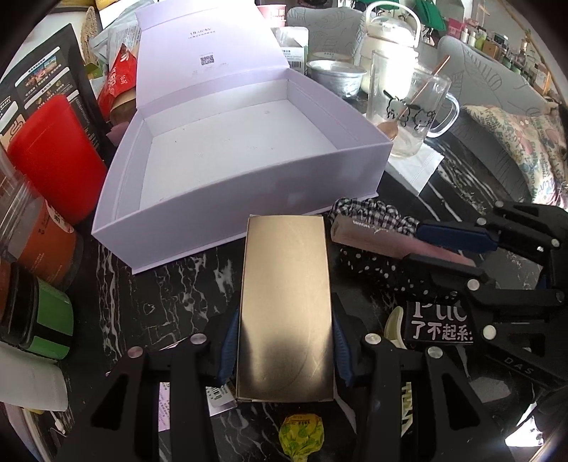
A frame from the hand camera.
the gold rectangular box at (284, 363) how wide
roughly 4.3cm

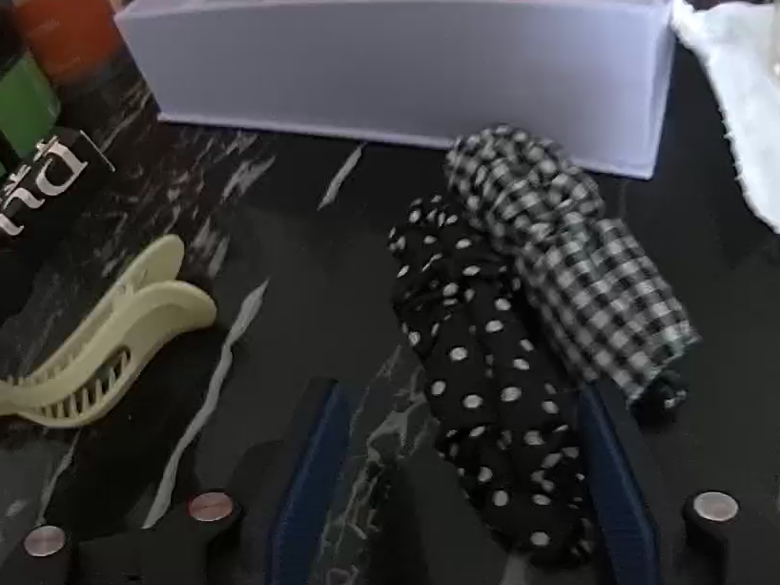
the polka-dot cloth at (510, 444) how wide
roughly 2.7cm

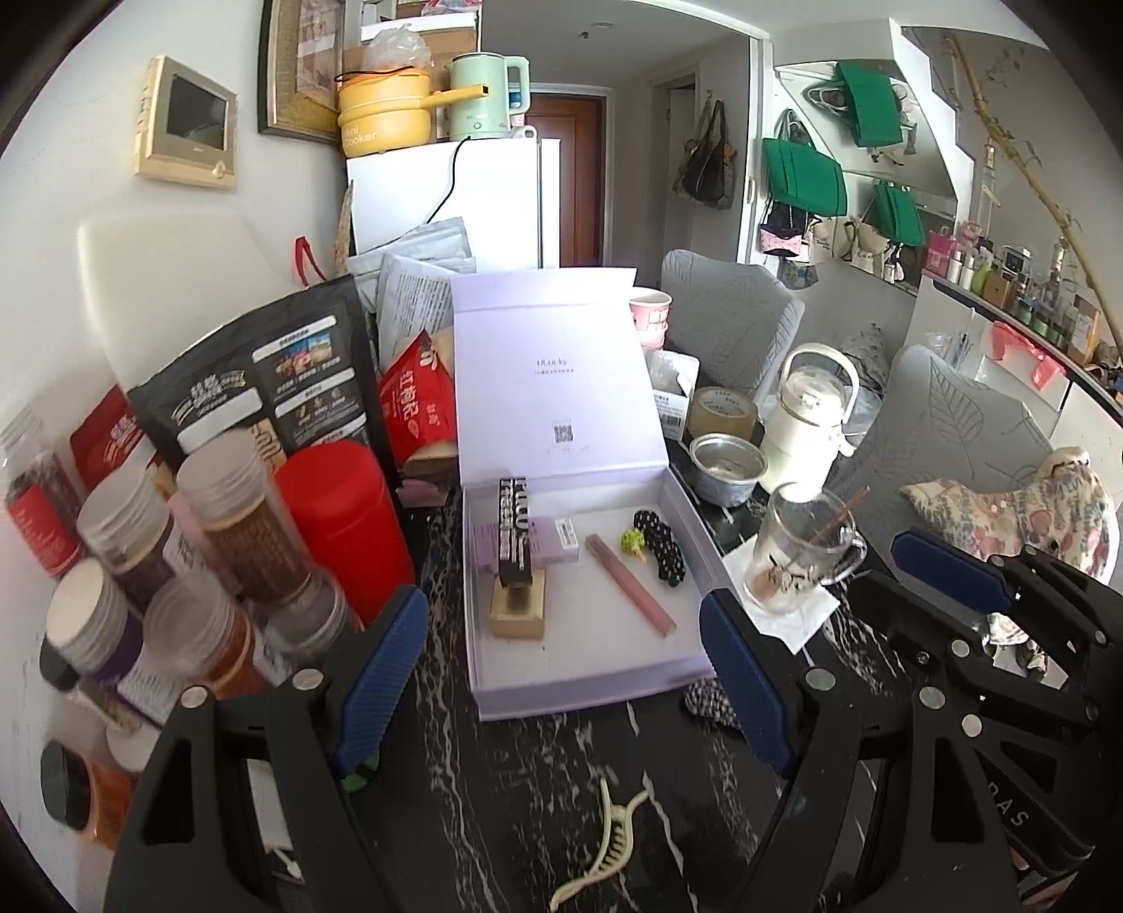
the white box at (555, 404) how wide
roughly 22.5cm

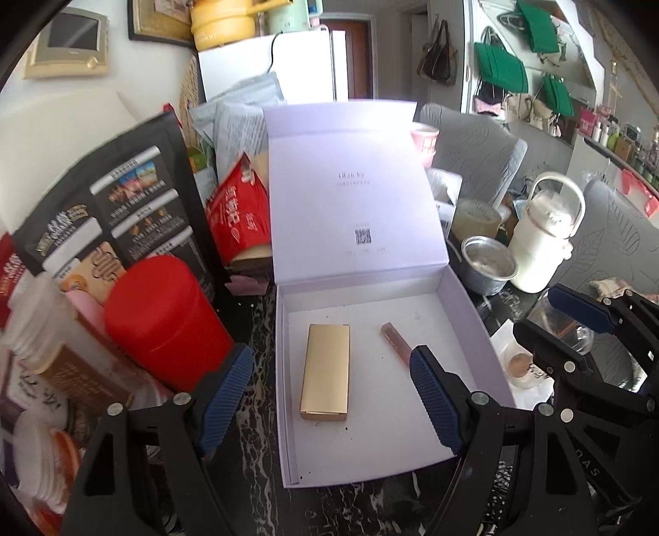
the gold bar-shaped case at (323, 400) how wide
roughly 4.3cm

